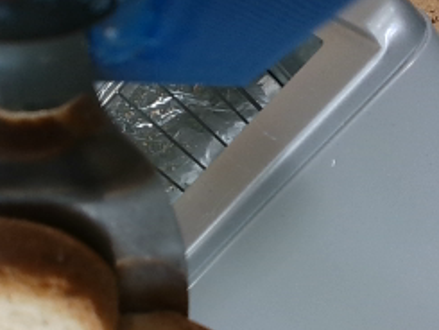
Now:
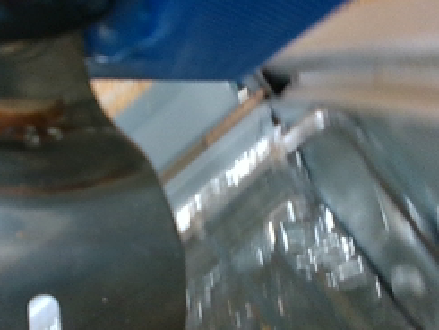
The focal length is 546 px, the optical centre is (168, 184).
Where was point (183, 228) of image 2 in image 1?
hidden
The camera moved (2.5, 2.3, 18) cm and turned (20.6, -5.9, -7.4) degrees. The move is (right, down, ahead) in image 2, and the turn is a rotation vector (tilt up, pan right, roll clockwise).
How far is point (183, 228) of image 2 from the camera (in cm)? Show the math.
Match in image 1: hidden, so can't triangulate
Depth ~ 15.3 cm
